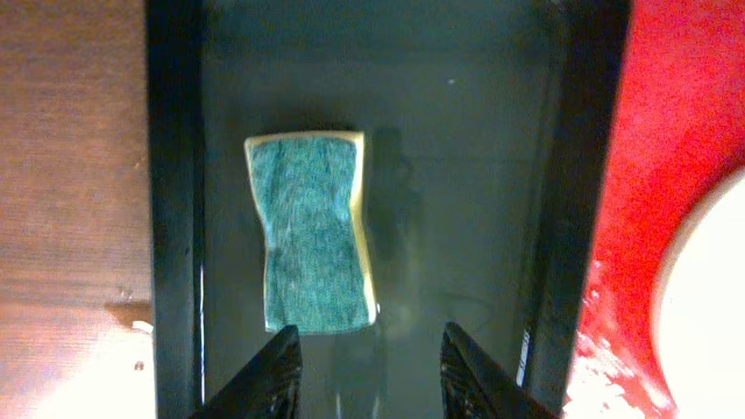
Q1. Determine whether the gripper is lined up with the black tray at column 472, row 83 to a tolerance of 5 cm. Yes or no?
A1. No

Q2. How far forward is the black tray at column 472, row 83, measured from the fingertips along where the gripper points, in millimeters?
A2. About 123 mm

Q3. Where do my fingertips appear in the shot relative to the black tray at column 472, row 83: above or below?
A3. Below

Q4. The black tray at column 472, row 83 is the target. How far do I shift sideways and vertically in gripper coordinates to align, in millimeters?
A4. Right by 49 mm, up by 47 mm

